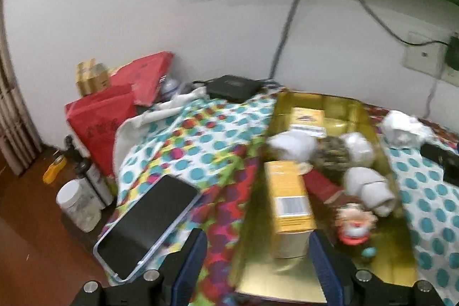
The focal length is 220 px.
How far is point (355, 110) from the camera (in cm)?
36.2
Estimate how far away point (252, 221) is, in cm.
21.9
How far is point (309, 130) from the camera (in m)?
0.310
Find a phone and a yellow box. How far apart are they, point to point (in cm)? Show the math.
Phone: pixel (131, 242), depth ~ 21.1 cm
Yellow box: pixel (293, 221), depth ~ 17.6 cm
Offset in the image plane ~ 17.8 cm
Depth offset = 21.1 - 17.6 = 3.5 cm
Total distance = sqrt(offset in the image plane**2 + depth offset**2) = sqrt(17.8**2 + 3.5**2) = 18.1 cm
